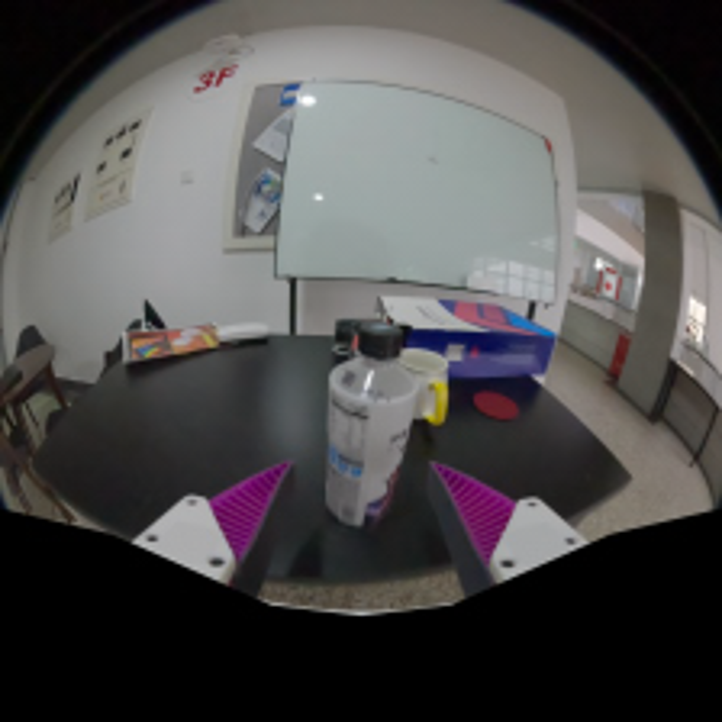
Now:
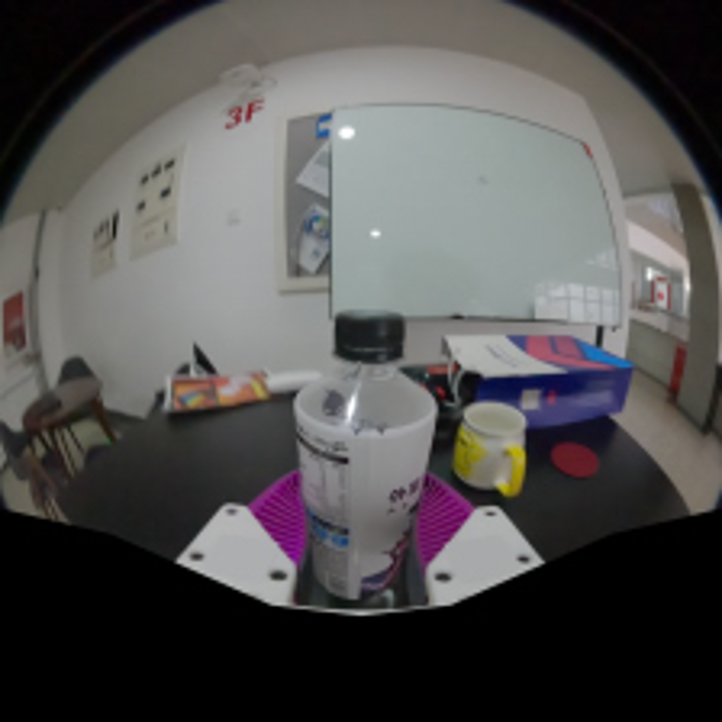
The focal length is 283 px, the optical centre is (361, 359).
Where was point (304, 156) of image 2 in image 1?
[264, 121]
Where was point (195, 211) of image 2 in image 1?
[151, 171]
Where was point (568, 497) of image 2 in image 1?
[490, 433]
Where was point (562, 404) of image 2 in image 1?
[484, 359]
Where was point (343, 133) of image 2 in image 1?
[304, 101]
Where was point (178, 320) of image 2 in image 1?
[125, 280]
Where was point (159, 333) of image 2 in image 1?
[106, 294]
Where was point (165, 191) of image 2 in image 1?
[126, 152]
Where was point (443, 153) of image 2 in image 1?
[399, 131]
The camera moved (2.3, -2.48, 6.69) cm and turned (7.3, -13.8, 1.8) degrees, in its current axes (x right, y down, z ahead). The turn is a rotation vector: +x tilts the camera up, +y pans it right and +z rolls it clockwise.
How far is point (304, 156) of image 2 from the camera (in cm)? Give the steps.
Same point in image 1: (264, 121)
Lens distortion: too large to triangulate
Depth by eye ≈ 113.3 cm
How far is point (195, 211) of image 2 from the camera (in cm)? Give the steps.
Same point in image 1: (151, 171)
Lens distortion: too large to triangulate
Depth by eye ≈ 128.0 cm
